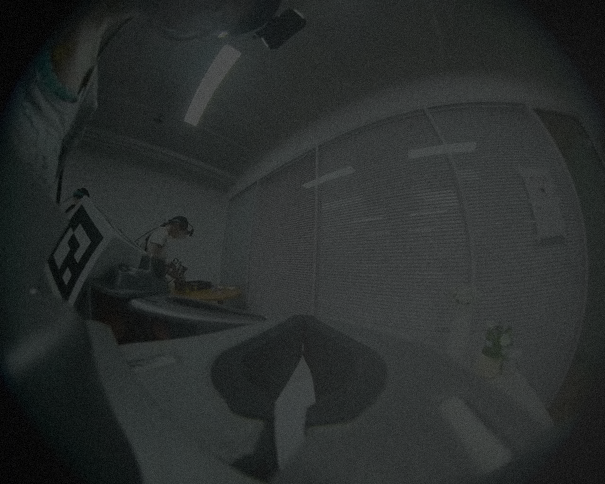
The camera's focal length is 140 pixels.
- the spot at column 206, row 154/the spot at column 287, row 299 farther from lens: spot at column 206, row 154
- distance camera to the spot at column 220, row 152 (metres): 2.7
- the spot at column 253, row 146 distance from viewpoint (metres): 2.5
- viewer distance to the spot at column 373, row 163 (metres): 1.0
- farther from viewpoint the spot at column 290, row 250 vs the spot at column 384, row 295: spot at column 290, row 250
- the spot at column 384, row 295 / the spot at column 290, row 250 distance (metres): 0.9
